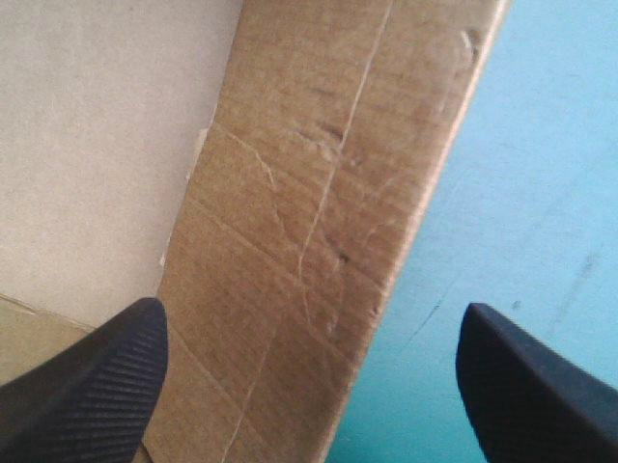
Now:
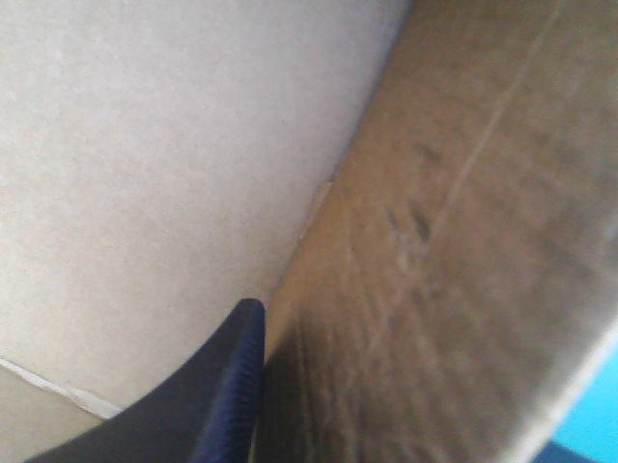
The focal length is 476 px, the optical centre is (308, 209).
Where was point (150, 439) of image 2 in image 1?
on the gripper
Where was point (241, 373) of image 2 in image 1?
on the gripper
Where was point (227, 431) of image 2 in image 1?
on the gripper
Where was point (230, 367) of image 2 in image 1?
on the gripper
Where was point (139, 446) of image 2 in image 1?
on the gripper
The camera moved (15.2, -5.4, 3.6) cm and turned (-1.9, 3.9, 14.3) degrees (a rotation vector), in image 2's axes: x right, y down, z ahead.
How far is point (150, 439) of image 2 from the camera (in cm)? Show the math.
Same point in image 1: it moves with the camera, so can't triangulate
Depth ≈ 6.3 cm
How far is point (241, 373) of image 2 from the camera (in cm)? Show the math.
Same point in image 1: it moves with the camera, so can't triangulate
Depth ≈ 8.8 cm
